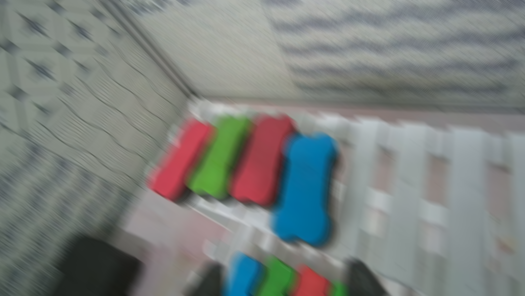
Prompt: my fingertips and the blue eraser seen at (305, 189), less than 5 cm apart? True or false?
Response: False.

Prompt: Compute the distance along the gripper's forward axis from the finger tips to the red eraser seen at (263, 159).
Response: 9.7 cm.

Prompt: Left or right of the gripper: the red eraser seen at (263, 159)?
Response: Left.

